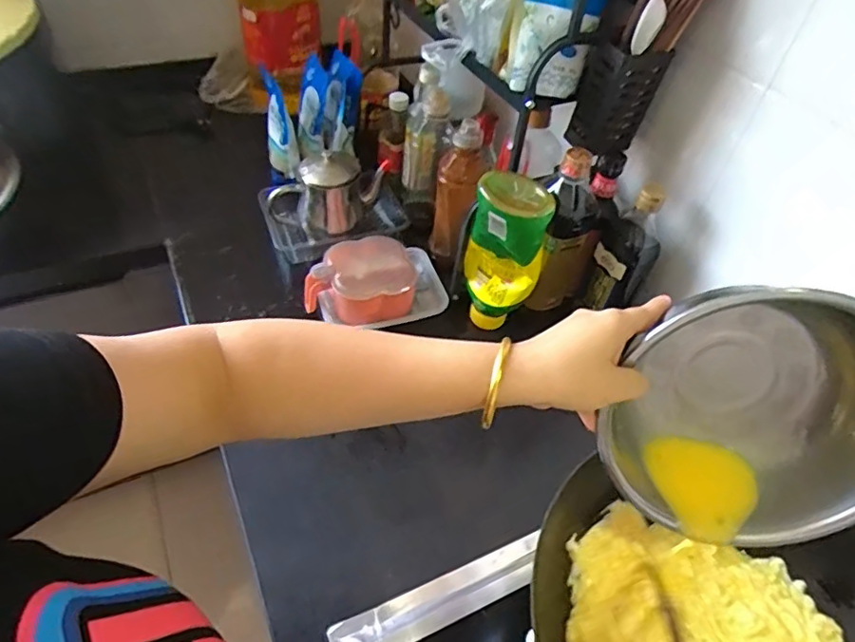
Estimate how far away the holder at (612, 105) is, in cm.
64.9
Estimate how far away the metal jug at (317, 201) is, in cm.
85.4
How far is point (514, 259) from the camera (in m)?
0.698
